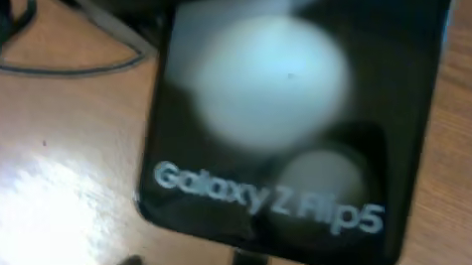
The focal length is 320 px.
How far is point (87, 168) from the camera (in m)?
0.280
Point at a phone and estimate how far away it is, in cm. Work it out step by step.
Pixel: (290, 110)
Edge pixels: (158, 79), (423, 132)
Size in the image = √((423 - 158)² + (132 - 79)²) = 270 px
Actual size ≈ 6.8 cm
Distance from the camera = focal length × actual size / size in the image = 320 × 6.8 / 270 = 8.1 cm
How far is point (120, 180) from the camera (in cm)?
27.0
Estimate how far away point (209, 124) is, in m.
0.085
